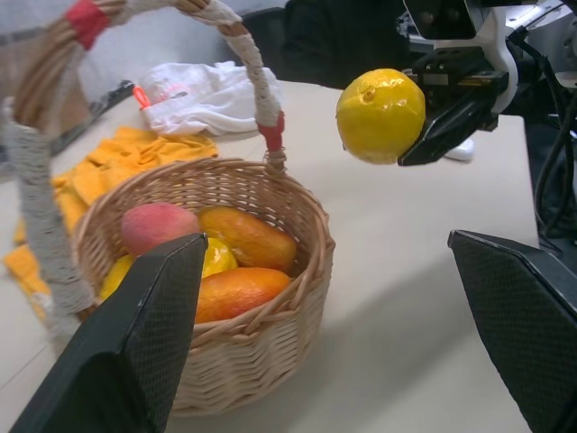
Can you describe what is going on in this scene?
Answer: A wicker basket with a tall handle sits on a pale table, holding red, orange and yellow fruit. To the right, another robot gripper holds a round yellow object above the table. Behind the basket are some yellow cloth and a white plastic bag.
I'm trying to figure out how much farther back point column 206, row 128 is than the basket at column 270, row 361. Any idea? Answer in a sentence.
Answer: Point column 206, row 128 is farther by 35.9 cm.
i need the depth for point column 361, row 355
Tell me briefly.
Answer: About 29.5 cm.
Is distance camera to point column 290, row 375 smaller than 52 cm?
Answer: yep
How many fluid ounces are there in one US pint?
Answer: There are 16 US fluid ounces in one US pint.
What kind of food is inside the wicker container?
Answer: Fruit
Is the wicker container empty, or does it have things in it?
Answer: It has things in it
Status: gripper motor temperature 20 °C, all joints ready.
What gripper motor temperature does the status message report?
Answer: 20 °C
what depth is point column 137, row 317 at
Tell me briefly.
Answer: About 6.1 cm.
